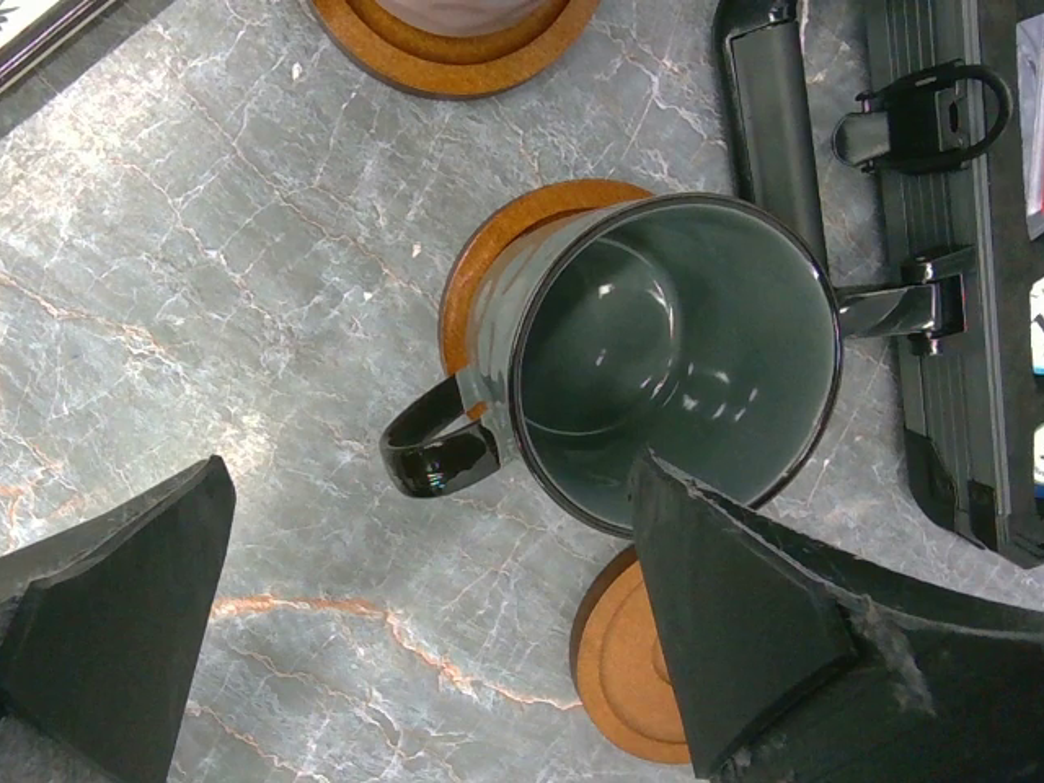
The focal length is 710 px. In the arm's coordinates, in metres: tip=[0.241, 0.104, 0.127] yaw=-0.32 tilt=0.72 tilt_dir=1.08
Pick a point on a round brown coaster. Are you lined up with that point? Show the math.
Round brown coaster: at (553, 203)
Where the gripper would land, going straight down: (387, 381)
Gap right in the picture ≈ 0.059 m
Gap up in the picture ≈ 0.065 m
Picture right, in the arm's axes = (cos(yaw), sin(yaw)) = (cos(-0.32), sin(-0.32)) = (0.949, -0.315)
Picture up, in the arm's axes = (-sin(yaw), cos(yaw)) = (0.315, 0.949)
Move = gap right × picture right + gap up × picture up = 0.059 × (0.949, -0.315) + 0.065 × (0.315, 0.949) = (0.076, 0.043) m
Target = tip + move = (0.241, 0.104) + (0.076, 0.043) = (0.317, 0.147) m
Distance to move = √(0.076² + 0.043²) = 0.087 m
Lined up (within 0.02 m)? 0.087 ≥ 0.02, so no
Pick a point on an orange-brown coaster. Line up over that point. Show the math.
Orange-brown coaster: at (615, 645)
Where the gripper would land, going straight down: (387, 381)
Gap right in the picture ≈ 0.093 m
Gap up in the picture ≈ -0.112 m
Picture right, in the arm's axes = (cos(yaw), sin(yaw)) = (cos(-0.32), sin(-0.32)) = (0.949, -0.315)
Picture up, in the arm's axes = (-sin(yaw), cos(yaw)) = (0.315, 0.949)
Move = gap right × picture right + gap up × picture up = 0.093 × (0.949, -0.315) + (-0.112) × (0.315, 0.949) = (0.053, -0.136) m
Target = tip + move = (0.241, 0.104) + (0.053, -0.136) = (0.294, -0.032) m
Distance to move = √(0.053² + (-0.136)²) = 0.146 m
Lined up to begin with (within 0.02 m)? 0.146 ≥ 0.02, so no
